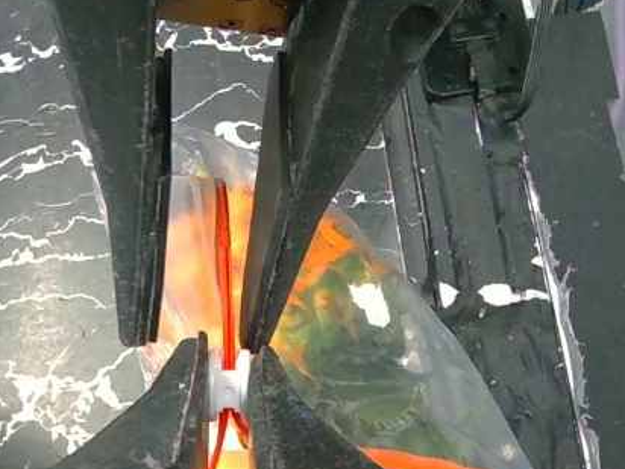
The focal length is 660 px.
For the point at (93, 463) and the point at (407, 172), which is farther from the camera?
the point at (407, 172)
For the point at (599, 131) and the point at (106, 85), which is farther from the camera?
the point at (599, 131)
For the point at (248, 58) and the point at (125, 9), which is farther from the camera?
the point at (248, 58)
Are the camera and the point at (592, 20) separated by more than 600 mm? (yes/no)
no
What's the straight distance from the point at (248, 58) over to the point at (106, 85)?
approx. 367 mm
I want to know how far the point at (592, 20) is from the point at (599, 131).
approx. 78 mm
